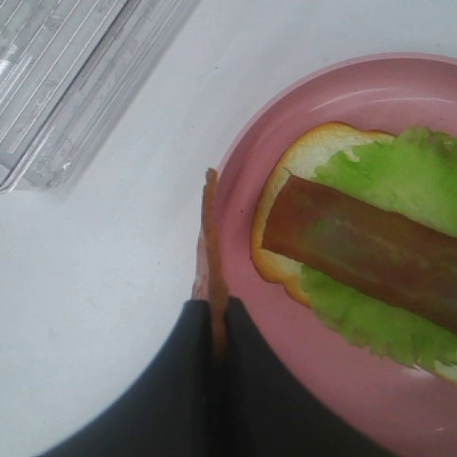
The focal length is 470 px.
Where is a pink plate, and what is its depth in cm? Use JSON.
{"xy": [417, 414], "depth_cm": 25.3}
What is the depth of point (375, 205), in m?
0.243
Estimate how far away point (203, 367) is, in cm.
8.9
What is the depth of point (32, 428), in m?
0.279
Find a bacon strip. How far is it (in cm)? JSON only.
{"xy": [405, 264], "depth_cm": 23.7}
